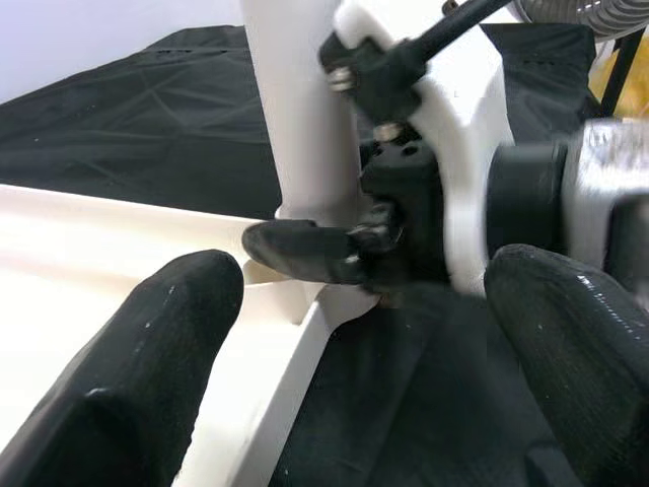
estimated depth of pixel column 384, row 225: 12.8 cm
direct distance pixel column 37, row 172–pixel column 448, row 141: 37.6 cm
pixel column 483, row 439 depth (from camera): 15.6 cm
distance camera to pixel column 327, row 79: 12.9 cm
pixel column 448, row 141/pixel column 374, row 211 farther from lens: Pixel column 374, row 211
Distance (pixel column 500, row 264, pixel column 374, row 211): 5.2 cm
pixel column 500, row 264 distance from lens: 9.2 cm
